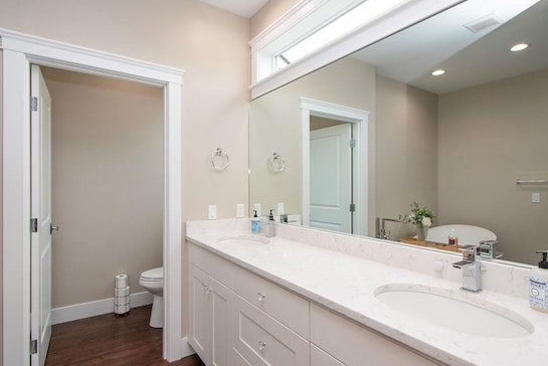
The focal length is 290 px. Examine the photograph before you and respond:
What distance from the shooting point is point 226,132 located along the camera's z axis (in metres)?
2.44

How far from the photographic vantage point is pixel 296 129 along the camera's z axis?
229 centimetres

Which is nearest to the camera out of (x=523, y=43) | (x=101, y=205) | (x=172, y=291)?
(x=523, y=43)

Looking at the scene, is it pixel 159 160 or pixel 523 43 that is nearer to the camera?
pixel 523 43

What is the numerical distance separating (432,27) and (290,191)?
1357 mm

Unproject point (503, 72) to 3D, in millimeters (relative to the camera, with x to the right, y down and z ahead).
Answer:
(869, -416, 1158)

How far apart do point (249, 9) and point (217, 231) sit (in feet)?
6.04

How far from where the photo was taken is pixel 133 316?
2830mm

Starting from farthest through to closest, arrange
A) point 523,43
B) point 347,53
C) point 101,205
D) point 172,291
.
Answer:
point 101,205, point 172,291, point 347,53, point 523,43

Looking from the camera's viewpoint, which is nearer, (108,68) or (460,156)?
(460,156)

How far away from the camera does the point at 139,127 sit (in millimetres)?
3167

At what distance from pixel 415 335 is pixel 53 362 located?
2.54m

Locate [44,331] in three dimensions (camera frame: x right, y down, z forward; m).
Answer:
(-1.63, 1.05, 2.00)

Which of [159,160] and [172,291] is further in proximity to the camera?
[159,160]

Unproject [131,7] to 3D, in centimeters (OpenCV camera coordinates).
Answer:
(-100, -122, 206)

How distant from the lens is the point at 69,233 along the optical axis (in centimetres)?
276

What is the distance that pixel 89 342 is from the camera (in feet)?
7.64

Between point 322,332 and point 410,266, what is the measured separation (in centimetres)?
58

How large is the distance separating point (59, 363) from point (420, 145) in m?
2.78

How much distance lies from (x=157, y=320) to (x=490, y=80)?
9.51ft

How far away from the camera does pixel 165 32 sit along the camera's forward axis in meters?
2.20

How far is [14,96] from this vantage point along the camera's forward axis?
1.66 metres

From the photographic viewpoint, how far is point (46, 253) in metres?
2.13
